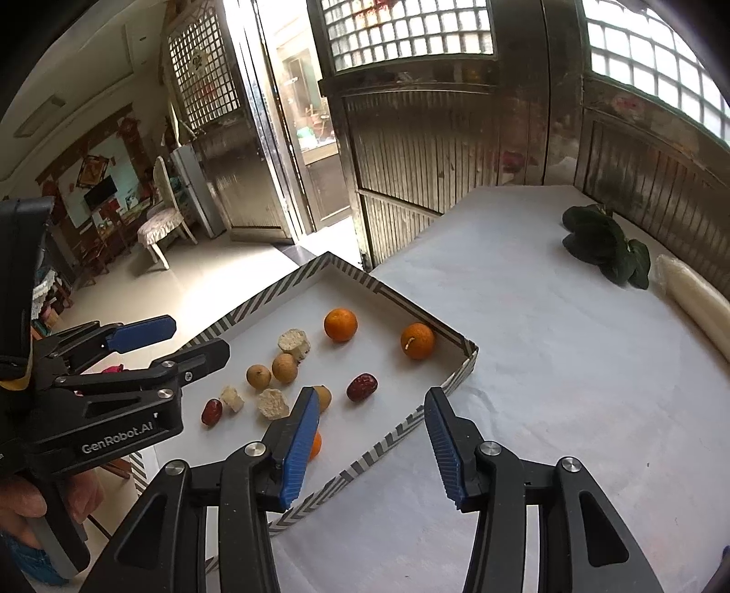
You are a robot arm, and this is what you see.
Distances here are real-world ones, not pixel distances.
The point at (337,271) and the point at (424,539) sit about 30.6 cm from each other.
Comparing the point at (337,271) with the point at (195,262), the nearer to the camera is the point at (337,271).
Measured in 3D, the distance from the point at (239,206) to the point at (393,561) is 235.6 cm.
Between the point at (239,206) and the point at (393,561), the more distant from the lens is the point at (239,206).
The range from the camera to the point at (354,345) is 28.5 cm.
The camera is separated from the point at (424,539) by 15.8 cm.
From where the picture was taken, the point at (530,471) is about 6.8 cm away.
